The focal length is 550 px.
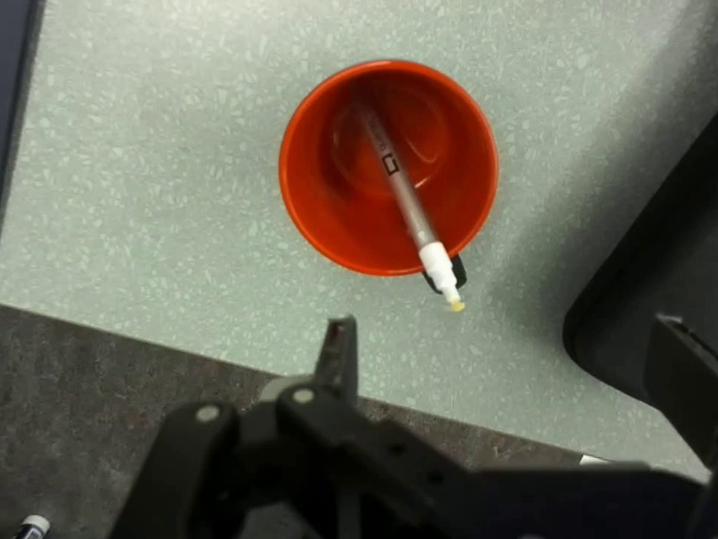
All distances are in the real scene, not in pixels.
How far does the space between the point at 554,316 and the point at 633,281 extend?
68 mm

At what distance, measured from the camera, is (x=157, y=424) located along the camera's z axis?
135.9 centimetres

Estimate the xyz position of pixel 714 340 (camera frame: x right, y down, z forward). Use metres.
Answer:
(0.186, 0.037, 0.276)

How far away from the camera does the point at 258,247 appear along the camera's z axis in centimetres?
33.0

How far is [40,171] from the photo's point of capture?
0.319m

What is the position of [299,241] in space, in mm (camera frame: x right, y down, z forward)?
(-35, -17, 327)

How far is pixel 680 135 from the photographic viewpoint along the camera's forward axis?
0.290 m

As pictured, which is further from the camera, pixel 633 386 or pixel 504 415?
pixel 504 415

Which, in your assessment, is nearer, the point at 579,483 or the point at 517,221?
the point at 579,483

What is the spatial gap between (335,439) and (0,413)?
1.562 metres

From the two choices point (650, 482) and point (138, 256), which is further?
point (138, 256)

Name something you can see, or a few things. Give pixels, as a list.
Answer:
- handle [461, 271]

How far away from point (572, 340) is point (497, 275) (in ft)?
0.189

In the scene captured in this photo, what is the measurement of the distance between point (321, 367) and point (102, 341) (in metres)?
1.277

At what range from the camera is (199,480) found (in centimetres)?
9.1

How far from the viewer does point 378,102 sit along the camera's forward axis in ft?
0.930

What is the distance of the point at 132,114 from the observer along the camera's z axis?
303mm

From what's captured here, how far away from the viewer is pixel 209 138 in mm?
306
